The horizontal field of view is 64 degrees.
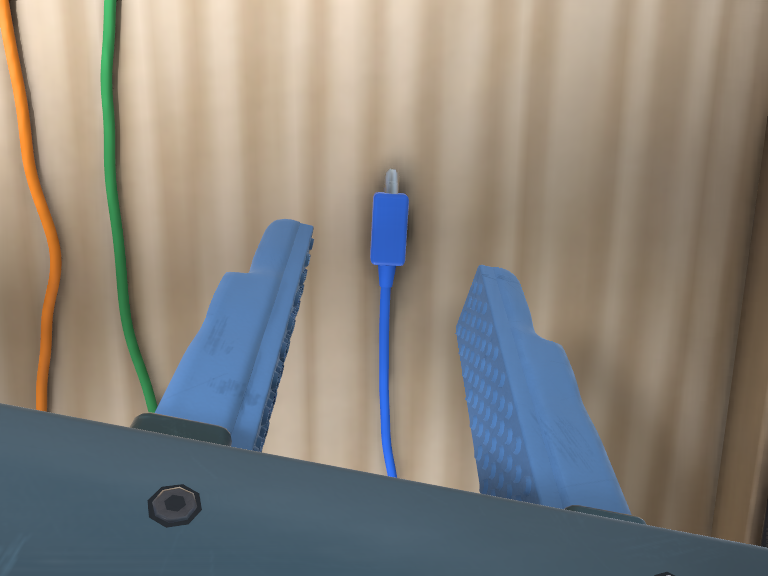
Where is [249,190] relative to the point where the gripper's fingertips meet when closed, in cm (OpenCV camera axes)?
(-5.4, -3.6, 8.8)

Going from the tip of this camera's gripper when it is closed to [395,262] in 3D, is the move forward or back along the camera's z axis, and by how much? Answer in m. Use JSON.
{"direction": "forward", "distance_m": 0.088}

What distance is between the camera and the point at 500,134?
0.792ft

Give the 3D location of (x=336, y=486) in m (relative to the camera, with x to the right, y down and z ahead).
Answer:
(-0.005, 0.020, 0.063)

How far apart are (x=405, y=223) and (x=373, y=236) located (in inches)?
0.52

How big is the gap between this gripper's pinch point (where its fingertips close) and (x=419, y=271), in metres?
0.10

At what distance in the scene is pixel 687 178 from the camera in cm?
24.9

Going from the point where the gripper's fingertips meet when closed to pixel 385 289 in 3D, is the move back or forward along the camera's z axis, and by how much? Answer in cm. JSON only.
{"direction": "forward", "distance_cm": 9.3}

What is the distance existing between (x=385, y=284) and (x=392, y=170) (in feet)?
0.15

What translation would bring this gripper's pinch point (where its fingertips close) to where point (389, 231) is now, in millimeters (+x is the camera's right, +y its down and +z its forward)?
(1, -20, 85)

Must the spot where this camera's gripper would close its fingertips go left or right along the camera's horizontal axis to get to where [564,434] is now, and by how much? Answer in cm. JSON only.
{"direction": "right", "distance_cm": 2.8}

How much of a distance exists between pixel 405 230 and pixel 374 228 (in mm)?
12

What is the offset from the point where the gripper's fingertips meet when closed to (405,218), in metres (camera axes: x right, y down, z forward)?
(0.007, -0.025, 0.084)

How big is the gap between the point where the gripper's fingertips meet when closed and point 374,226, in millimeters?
87

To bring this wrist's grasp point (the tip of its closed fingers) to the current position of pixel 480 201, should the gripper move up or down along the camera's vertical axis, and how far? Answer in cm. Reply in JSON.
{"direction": "up", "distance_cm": 3.2}

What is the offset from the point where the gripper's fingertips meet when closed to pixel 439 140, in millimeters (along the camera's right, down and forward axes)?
(21, -55, 88)

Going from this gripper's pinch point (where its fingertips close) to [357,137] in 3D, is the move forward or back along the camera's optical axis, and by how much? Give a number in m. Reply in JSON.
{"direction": "forward", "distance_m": 0.086}

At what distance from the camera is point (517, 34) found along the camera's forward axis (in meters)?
0.23

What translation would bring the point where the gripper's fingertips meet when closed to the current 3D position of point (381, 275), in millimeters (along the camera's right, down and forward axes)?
(-2, -3, 91)

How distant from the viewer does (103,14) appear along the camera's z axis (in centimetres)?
22.4
